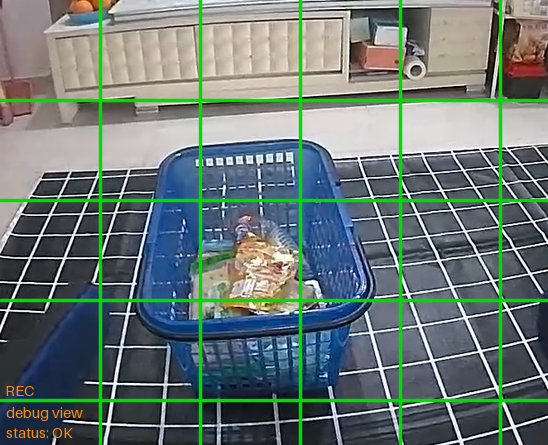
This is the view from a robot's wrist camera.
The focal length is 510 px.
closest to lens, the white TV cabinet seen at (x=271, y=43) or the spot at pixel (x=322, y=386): The spot at pixel (x=322, y=386)
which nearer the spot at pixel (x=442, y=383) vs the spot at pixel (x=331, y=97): The spot at pixel (x=442, y=383)
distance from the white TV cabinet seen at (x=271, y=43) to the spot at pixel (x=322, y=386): 140.4 centimeters
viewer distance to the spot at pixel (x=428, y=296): 49.7 centimeters
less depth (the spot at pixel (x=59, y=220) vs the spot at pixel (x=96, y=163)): The spot at pixel (x=59, y=220)
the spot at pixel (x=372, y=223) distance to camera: 60.0 centimeters
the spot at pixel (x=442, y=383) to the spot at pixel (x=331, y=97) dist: 148.7 centimeters
